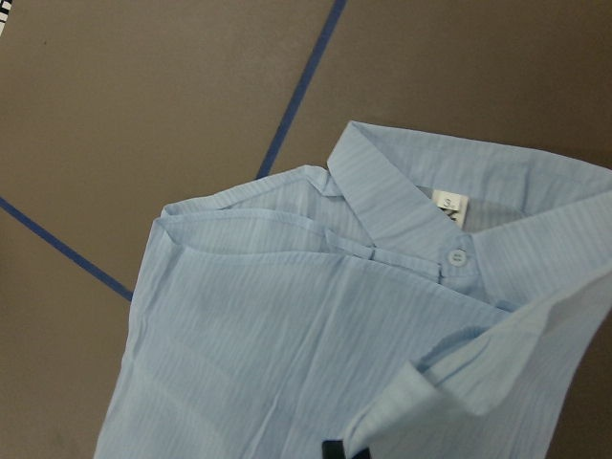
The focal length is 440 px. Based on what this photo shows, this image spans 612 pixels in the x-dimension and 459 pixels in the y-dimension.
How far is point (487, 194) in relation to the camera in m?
0.31

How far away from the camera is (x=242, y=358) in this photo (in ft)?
1.20

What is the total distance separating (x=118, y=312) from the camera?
0.42 metres

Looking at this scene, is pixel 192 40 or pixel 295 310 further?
pixel 192 40

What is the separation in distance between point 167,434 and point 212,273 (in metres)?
0.15

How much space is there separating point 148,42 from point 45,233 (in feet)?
0.74

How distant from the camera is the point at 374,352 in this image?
0.33 m

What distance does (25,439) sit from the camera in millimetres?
464

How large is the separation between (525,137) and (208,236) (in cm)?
26.0

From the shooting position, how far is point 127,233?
42.5 cm

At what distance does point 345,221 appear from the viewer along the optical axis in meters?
0.34

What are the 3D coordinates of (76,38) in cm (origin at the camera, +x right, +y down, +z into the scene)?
(-24.3, -20.0, 46.5)

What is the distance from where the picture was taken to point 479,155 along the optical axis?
0.31 m

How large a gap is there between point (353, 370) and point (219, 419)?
12.7 cm

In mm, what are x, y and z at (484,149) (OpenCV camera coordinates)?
(124, -55, 310)

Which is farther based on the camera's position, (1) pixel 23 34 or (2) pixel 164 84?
(1) pixel 23 34

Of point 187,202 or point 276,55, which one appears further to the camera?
point 187,202

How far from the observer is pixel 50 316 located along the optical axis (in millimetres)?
458

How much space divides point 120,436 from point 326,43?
39.6 cm

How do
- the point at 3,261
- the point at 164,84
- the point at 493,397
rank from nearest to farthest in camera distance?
1. the point at 493,397
2. the point at 164,84
3. the point at 3,261

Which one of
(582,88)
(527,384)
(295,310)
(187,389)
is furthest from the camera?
(187,389)

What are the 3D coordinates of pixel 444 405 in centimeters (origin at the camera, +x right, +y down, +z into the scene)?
(6.9, 9.0, 22.3)

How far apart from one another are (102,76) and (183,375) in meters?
0.31
